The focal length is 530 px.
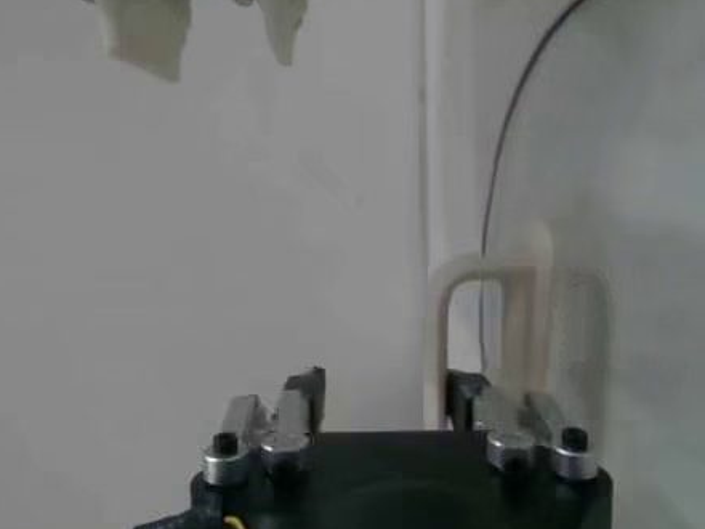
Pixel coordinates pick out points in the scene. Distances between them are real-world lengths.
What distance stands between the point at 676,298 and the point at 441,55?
1.199 ft

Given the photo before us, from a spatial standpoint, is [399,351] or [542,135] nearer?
[542,135]

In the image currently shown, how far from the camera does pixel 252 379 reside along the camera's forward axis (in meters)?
0.612

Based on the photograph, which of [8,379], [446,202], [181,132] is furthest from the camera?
[8,379]

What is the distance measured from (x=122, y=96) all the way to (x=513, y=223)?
42.0 centimetres

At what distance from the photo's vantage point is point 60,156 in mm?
542

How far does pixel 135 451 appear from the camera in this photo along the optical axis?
620mm

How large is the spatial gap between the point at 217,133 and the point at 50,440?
402 millimetres

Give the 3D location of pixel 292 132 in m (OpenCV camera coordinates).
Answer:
(-0.063, -0.140, 0.555)

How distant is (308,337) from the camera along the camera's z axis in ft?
1.989

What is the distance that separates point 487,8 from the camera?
0.345 m

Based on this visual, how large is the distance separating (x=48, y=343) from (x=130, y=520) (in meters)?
0.238

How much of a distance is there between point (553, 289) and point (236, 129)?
38.7 cm

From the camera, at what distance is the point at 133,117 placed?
21.24 inches

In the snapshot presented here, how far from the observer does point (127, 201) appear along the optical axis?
0.558 m

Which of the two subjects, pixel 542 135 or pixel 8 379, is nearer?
pixel 542 135

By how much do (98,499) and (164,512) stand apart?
0.079 m

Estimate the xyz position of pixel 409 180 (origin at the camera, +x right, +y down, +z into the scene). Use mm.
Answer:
(62, -92, 576)

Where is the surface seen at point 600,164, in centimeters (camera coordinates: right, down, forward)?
(10.5, -4.3, 22.1)

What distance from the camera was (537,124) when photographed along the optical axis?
0.923ft

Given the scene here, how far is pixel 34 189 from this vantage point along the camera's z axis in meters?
0.547

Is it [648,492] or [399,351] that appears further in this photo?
[399,351]

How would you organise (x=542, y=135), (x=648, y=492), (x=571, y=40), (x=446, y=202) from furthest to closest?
(x=446, y=202)
(x=542, y=135)
(x=571, y=40)
(x=648, y=492)
